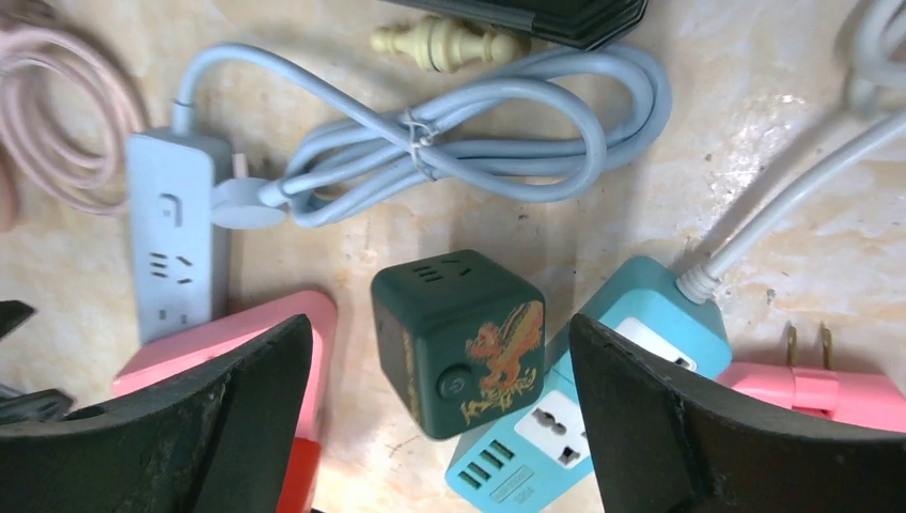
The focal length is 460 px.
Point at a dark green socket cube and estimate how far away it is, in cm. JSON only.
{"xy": [459, 342], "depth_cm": 16.9}
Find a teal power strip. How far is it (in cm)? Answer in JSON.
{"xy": [556, 428], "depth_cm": 21.5}
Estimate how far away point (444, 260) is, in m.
0.208
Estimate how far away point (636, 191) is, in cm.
19.3
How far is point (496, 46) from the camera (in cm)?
17.6
